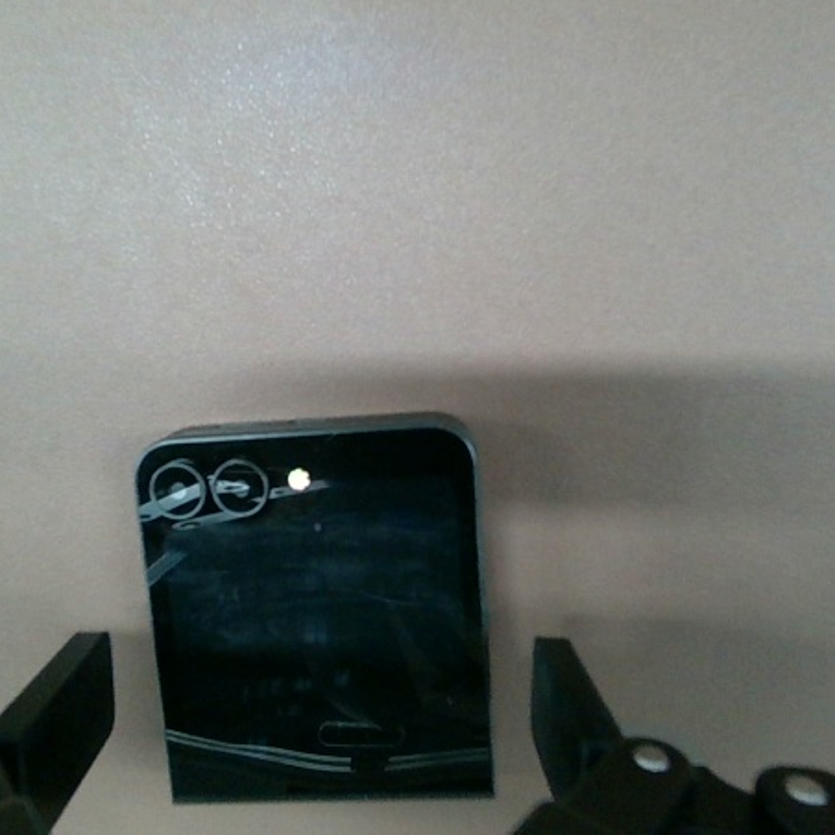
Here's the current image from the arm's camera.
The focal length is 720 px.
(1) lateral offset of the small black squarish phone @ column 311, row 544 from the gripper fingers? Report lengths in inches.
Solution: left: 0.1
(2) Along the tool's up/down axis, how far is the small black squarish phone from the gripper's pointing line? Report lengths in inches.
Solution: up: 1.2
